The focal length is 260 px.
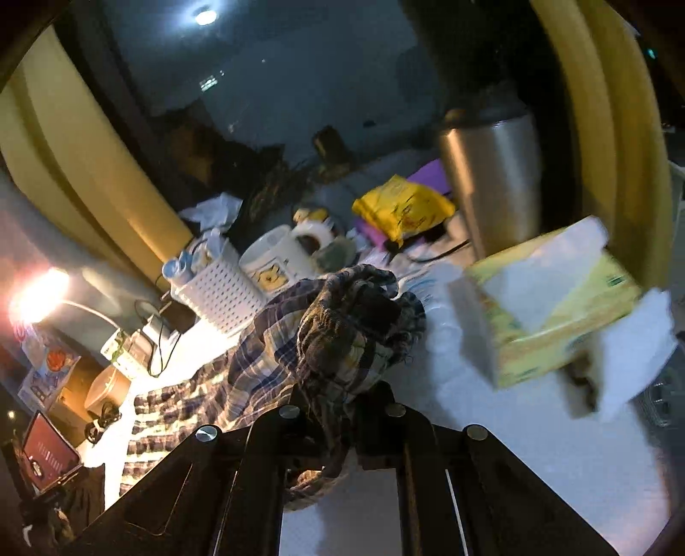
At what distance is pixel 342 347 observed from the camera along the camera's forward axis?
0.087m

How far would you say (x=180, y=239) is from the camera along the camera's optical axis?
1.246 feet

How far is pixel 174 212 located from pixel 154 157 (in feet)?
0.412

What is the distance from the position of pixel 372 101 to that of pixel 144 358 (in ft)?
2.330

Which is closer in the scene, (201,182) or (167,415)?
(167,415)

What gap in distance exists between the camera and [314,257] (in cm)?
33.9

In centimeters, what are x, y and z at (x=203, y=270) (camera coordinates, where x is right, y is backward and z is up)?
(-19.0, -33.1, 3.0)

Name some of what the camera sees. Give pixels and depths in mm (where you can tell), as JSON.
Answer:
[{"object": "tissue box", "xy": [552, 308], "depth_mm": 116}, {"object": "bunched plaid pants", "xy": [343, 317]}]

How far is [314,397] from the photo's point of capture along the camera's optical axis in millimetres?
84

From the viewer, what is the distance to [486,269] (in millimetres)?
167

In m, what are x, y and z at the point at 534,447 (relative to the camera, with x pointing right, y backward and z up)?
(0.122, -0.110, -0.098)

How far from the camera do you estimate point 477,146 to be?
141 mm

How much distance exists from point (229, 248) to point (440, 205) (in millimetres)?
311

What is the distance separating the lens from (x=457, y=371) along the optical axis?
182mm

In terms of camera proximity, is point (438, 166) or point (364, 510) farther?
point (438, 166)

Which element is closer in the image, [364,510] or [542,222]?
[364,510]

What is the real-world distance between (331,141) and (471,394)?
0.461 meters

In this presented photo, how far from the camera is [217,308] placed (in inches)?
14.37
